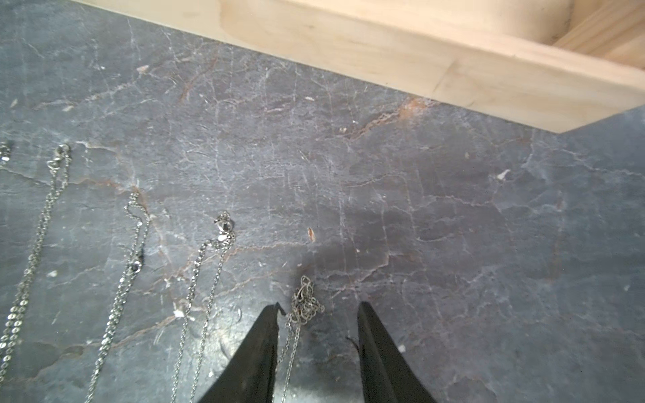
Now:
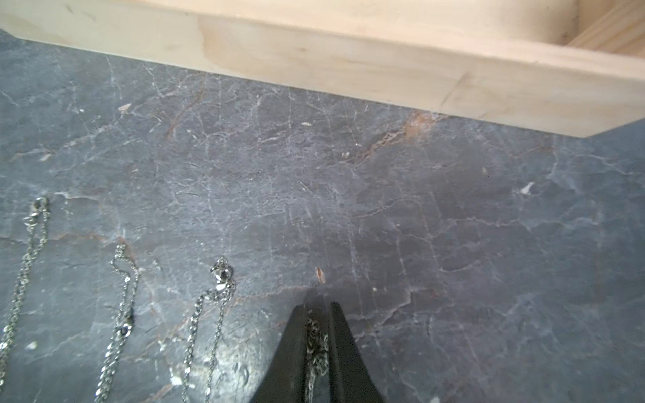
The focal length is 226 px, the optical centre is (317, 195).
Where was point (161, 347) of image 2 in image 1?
[167, 284]
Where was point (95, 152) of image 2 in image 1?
[114, 108]
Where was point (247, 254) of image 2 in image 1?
[247, 211]
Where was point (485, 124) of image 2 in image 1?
[473, 113]
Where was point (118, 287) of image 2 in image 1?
[131, 230]
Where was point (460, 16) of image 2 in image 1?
[460, 9]
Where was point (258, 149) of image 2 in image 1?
[264, 118]
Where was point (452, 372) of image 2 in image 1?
[418, 326]
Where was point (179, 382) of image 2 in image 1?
[181, 315]
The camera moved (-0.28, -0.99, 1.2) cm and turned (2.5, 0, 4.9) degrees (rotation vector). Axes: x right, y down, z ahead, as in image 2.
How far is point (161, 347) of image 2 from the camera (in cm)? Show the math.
Match in image 1: (167, 284)
Lens distortion: small, but non-square pixels can throw off triangulation
Depth by eye: about 10.2 cm
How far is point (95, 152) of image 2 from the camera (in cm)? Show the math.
Match in image 1: (114, 108)
Lens distortion: small
Without the rotation = (114, 108) rotated by (-2.5, 0, -4.9) degrees = (111, 136)
Disparity in x = 111 - 95 = 16 px
Pixels from centre = 111 - 317 = -206 px
Depth = (focal length * move right - pixels from centre * move ahead) / disparity = (226 * (-0.28) - (-206) * 1.2) / 16 = (-63.28 - (-247.2)) / 16 = 183.92 / 16 = 11.5 cm
